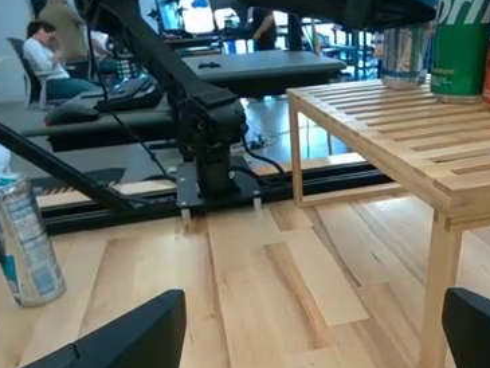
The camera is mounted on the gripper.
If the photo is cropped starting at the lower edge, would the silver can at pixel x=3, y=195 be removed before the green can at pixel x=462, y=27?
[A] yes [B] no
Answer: [A] yes
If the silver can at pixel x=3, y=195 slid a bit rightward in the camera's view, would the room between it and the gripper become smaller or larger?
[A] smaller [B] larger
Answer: [A] smaller
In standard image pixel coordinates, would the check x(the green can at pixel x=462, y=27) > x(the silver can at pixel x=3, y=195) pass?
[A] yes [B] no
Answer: [A] yes
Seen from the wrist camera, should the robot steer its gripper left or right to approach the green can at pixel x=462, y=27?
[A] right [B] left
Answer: [A] right
